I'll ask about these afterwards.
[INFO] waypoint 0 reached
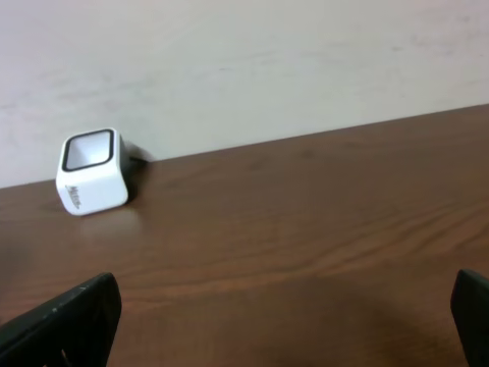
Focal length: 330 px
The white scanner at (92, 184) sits 44.3 cm from the gripper's fingertips.
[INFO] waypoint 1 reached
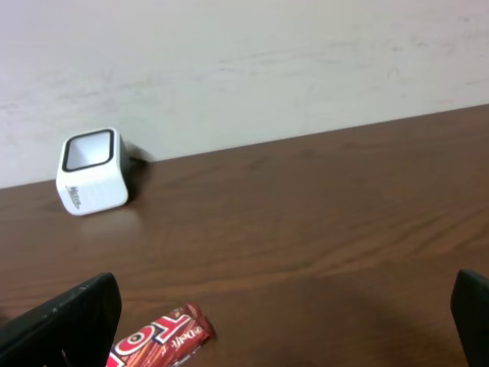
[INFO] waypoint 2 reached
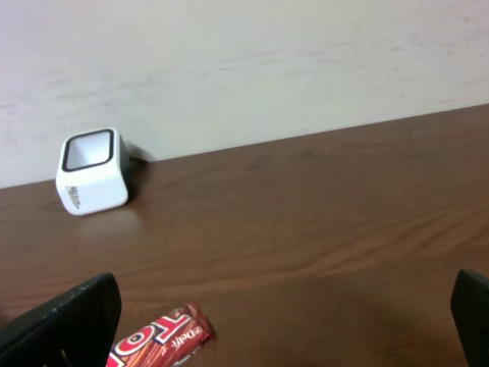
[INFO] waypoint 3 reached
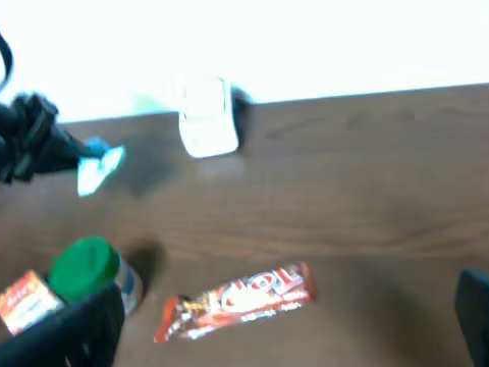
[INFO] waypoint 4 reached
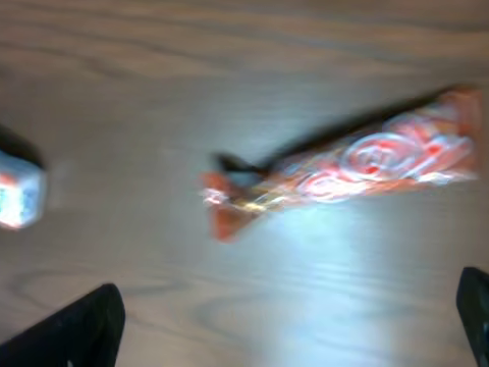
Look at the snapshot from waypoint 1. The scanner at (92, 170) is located 44.7 cm from the end effector's fingertips.
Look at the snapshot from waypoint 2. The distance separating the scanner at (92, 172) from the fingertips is 44.5 cm.
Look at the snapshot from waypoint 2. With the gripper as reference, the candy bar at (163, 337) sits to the left.
